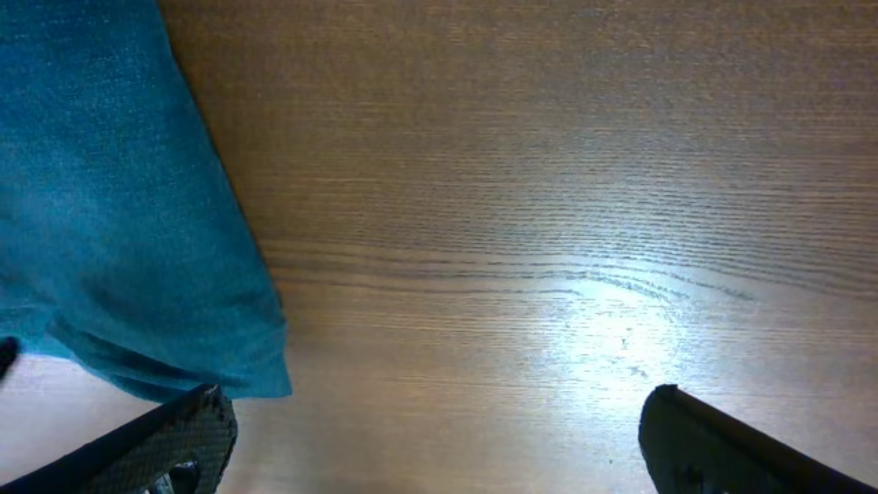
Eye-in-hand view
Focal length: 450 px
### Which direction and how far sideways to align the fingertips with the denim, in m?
left by 0.148

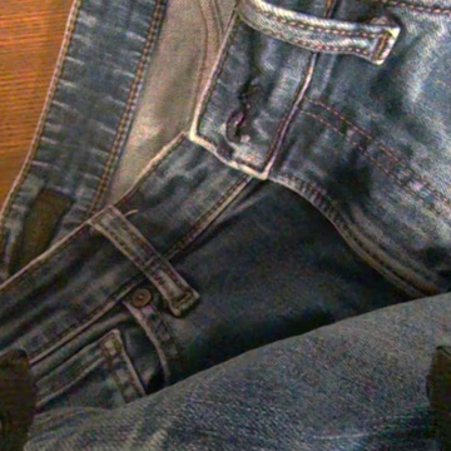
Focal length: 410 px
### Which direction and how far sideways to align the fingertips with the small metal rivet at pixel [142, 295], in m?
left by 0.044

